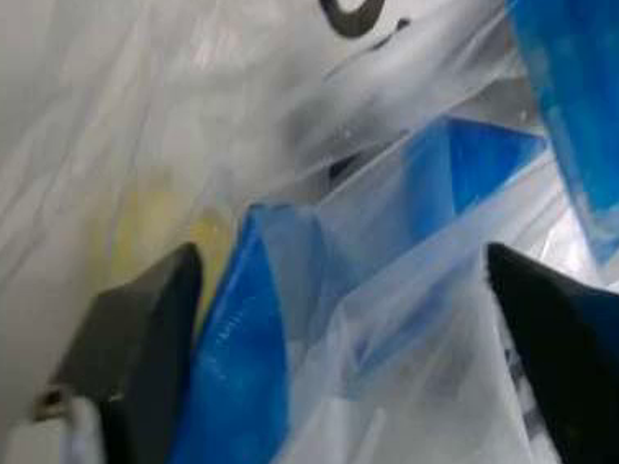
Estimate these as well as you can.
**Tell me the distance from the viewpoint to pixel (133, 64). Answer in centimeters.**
In camera coordinates, pixel (133, 64) has a depth of 30.1 cm.

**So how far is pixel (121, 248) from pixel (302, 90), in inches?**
Straight-line distance, pixel (121, 248) to pixel (302, 90): 4.9 in.

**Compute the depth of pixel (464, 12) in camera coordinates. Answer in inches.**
In this image, the depth of pixel (464, 12) is roughly 10.3 in.

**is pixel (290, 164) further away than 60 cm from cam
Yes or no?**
No.

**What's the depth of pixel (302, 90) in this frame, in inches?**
Pixel (302, 90) sits 11.5 in from the camera.

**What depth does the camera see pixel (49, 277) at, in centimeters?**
Pixel (49, 277) appears at a camera distance of 32.8 cm.

